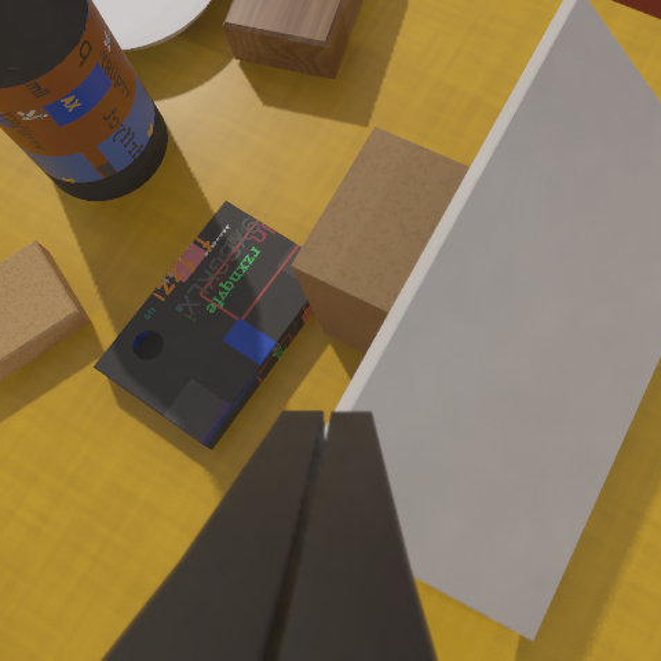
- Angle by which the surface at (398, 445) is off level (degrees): 46
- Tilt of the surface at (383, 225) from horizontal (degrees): 0
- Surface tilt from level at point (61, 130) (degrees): 90
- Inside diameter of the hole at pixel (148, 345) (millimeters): 11
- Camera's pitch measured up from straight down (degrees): 20
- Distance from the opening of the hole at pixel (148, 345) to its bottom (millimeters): 5
